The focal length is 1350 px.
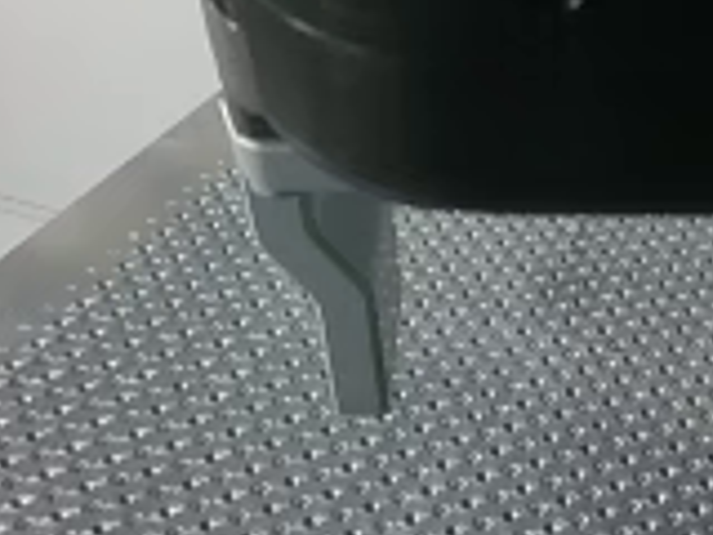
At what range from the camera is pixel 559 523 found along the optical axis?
0.604 m

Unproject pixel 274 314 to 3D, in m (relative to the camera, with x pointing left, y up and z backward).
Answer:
(0.044, -0.025, -0.736)

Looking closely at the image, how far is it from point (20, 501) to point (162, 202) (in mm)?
258

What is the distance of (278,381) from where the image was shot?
689 millimetres

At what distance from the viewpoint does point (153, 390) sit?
2.231ft

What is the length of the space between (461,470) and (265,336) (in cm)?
14.2

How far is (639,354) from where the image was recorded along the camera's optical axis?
0.715 meters

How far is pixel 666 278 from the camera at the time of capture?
2.550ft

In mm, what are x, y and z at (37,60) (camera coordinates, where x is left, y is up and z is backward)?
(421, 276, -1901)

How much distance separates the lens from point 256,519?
23.81 inches

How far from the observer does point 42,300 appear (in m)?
0.740

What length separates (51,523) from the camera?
602 mm

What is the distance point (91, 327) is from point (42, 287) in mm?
45

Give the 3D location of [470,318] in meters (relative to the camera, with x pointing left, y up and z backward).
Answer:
(-0.062, -0.028, -0.737)

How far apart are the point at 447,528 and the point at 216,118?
1.336ft

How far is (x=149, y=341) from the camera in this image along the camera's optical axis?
2.346ft
